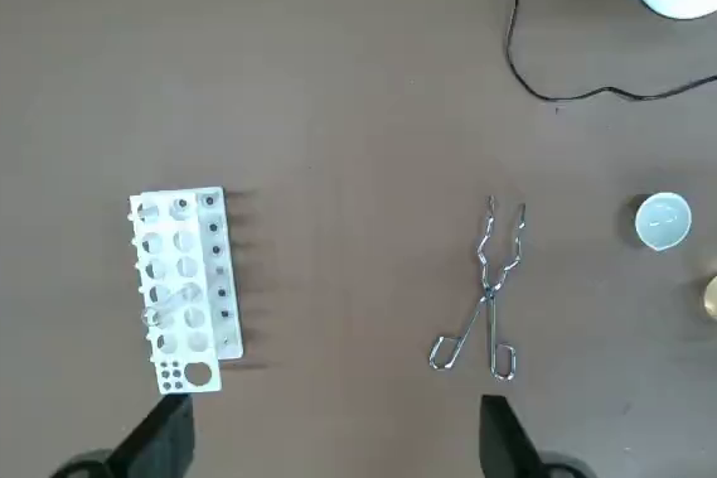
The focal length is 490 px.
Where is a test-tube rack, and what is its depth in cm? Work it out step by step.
Position in the image: (183, 291)
Opposite edges: (175, 191), (199, 391)
Size in pixels = sqrt((199 - 175)^2 + (391 - 191)^2) = 201 px
Actual size ≈ 22.2 cm
Depth = focal length * actual size / size in pixels = 490 * 22.2 / 201 = 54.1 cm
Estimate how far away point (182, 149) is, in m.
0.590
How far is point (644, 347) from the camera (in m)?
0.625
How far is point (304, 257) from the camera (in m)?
0.611
